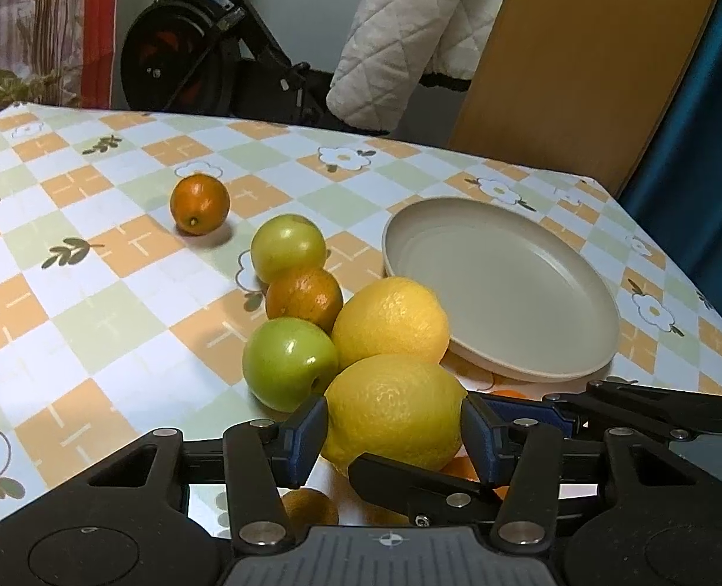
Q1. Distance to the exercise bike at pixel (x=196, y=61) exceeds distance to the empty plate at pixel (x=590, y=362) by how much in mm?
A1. Around 767 mm.

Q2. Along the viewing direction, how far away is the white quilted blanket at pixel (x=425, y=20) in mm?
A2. Around 692 mm.

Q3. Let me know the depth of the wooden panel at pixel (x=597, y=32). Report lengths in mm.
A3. Around 512 mm.

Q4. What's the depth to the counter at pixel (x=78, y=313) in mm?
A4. Around 224 mm.

